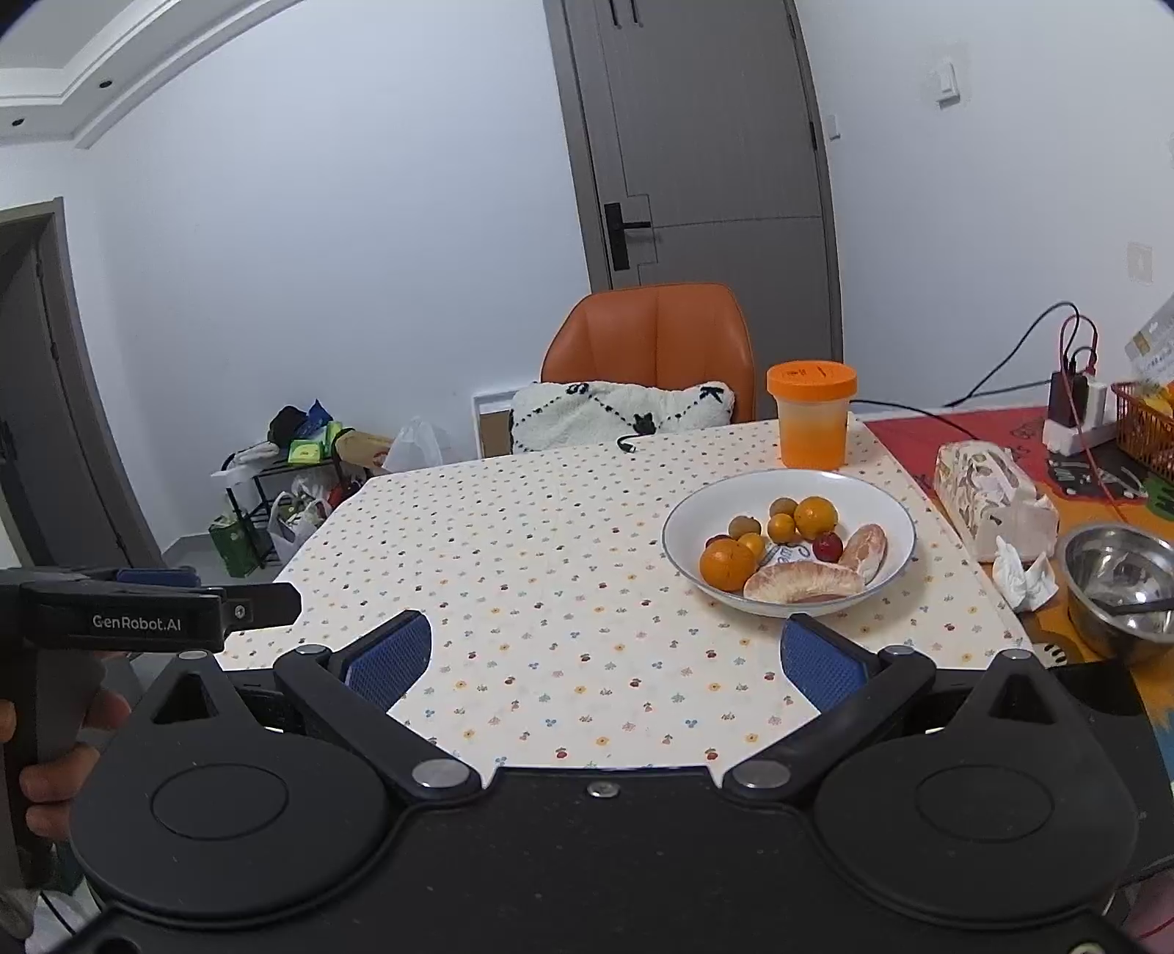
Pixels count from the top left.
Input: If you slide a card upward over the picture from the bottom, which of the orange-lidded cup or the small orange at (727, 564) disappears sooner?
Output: the small orange
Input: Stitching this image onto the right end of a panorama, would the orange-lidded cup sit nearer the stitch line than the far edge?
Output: no
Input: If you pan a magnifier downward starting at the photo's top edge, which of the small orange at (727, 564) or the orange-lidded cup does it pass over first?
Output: the orange-lidded cup
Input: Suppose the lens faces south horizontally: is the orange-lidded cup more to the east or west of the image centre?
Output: west
